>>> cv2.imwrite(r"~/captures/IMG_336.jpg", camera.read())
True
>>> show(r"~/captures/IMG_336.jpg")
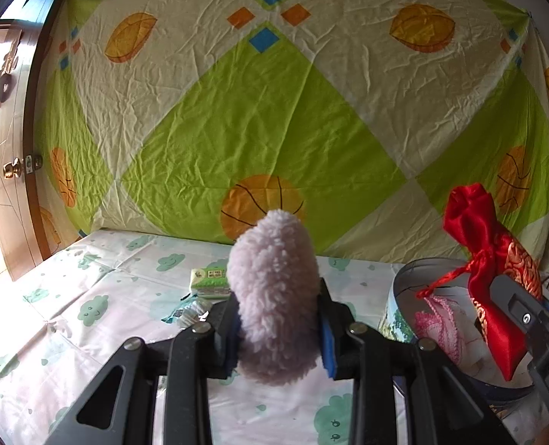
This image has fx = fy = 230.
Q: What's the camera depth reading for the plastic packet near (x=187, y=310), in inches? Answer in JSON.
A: {"value_in": 9.2}
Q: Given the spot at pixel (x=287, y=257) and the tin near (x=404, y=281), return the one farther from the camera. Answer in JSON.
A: {"value": "tin near (x=404, y=281)"}
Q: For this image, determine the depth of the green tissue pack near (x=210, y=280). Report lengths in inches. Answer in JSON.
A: {"value_in": 12.0}
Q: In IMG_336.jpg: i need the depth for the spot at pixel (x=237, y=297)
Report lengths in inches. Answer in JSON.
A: {"value_in": 3.6}
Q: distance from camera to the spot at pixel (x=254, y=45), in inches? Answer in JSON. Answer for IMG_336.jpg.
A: {"value_in": 11.5}
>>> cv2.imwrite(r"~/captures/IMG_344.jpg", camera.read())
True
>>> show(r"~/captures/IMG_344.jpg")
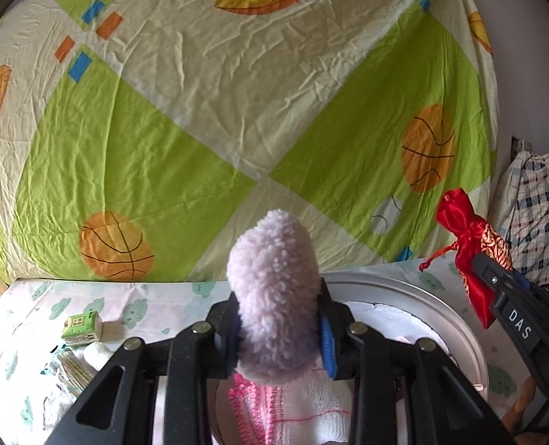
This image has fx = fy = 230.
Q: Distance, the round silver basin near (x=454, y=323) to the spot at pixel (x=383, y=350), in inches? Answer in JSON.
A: {"value_in": 8.5}
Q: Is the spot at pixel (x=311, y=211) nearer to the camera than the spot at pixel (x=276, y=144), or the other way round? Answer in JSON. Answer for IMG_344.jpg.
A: {"value": "spot at pixel (x=276, y=144)"}
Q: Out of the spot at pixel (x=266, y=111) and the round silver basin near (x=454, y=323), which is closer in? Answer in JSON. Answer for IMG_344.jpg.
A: {"value": "round silver basin near (x=454, y=323)"}
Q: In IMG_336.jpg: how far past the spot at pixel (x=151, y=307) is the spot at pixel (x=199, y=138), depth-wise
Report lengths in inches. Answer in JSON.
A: {"value_in": 3.3}
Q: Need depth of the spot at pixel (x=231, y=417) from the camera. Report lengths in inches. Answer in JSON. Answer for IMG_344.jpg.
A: {"value_in": 5.4}
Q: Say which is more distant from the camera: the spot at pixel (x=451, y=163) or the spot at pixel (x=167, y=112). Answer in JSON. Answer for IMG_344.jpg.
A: {"value": "spot at pixel (x=451, y=163)"}
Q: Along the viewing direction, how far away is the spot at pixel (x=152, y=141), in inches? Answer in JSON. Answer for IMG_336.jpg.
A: {"value_in": 14.5}
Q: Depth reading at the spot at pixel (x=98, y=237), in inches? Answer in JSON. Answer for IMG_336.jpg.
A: {"value_in": 18.0}
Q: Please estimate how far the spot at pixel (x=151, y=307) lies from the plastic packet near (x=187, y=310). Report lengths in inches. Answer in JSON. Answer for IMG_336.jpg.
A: {"value_in": 3.3}
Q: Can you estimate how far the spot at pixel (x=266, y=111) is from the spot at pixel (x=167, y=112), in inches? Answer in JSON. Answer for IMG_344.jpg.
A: {"value_in": 5.0}
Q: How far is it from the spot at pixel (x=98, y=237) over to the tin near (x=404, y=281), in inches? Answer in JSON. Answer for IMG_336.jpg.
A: {"value_in": 25.8}
